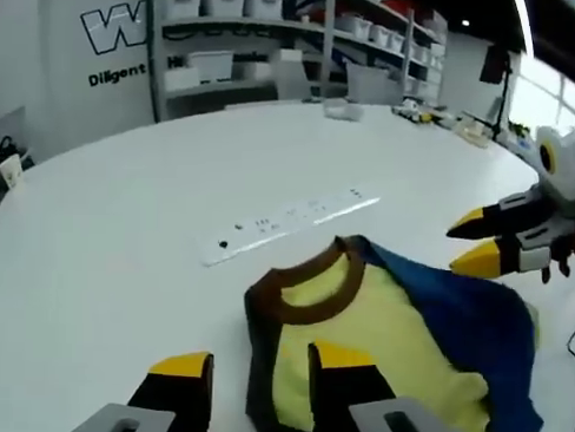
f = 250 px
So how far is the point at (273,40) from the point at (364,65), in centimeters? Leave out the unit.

159.3

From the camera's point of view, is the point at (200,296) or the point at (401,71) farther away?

point at (401,71)

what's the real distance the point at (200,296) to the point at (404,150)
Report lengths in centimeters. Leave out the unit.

62.3

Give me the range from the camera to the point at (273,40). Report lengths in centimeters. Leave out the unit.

224.7

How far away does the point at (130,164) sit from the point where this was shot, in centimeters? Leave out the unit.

43.2

